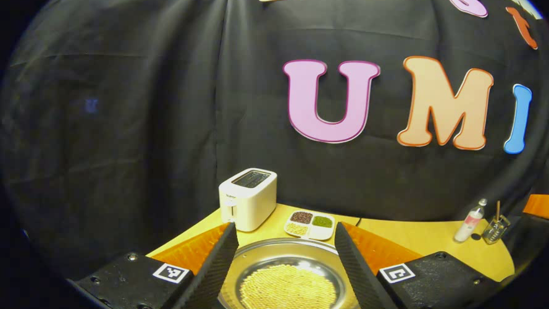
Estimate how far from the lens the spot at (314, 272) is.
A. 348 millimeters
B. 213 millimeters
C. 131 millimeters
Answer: A.
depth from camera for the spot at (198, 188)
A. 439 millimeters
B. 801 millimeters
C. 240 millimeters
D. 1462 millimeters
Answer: B.
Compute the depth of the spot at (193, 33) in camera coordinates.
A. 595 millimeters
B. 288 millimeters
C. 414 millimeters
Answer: A.
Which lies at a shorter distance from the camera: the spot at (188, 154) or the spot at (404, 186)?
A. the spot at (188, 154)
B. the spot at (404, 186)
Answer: B.
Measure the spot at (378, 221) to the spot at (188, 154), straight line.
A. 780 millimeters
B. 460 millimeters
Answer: A.
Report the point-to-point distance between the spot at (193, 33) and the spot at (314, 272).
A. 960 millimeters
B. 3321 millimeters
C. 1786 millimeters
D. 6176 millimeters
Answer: A.
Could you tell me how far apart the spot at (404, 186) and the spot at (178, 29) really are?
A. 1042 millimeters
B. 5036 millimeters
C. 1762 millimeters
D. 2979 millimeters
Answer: A.
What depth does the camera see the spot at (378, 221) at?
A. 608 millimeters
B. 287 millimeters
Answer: A.
